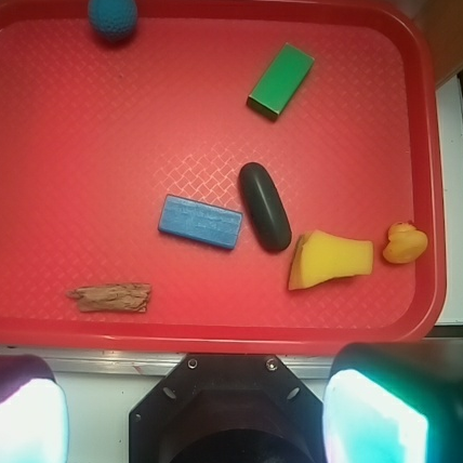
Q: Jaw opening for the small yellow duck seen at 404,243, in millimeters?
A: 29mm wide.
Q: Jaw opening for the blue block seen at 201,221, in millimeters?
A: 30mm wide.
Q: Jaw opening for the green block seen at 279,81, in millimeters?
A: 30mm wide.
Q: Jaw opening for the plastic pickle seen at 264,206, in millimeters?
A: 26mm wide.
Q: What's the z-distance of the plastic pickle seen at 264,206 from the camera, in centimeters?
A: Roughly 27.3cm from the viewpoint.
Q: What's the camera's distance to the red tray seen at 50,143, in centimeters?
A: Its depth is about 30.1cm.
